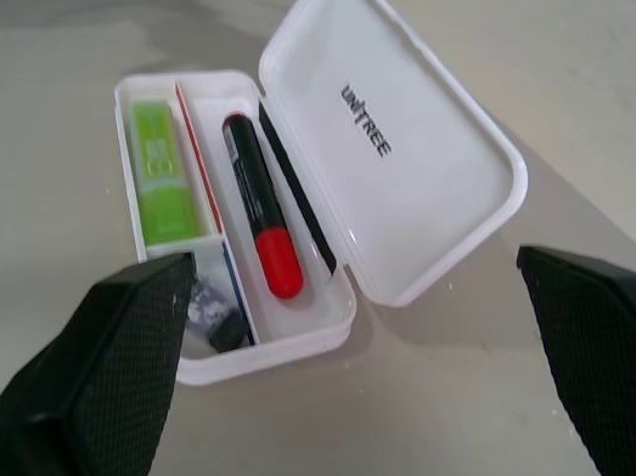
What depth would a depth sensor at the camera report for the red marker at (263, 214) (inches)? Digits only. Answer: 9.8
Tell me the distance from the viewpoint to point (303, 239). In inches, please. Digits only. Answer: 10.2
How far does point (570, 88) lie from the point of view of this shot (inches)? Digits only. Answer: 16.9
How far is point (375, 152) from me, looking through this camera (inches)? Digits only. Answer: 8.8
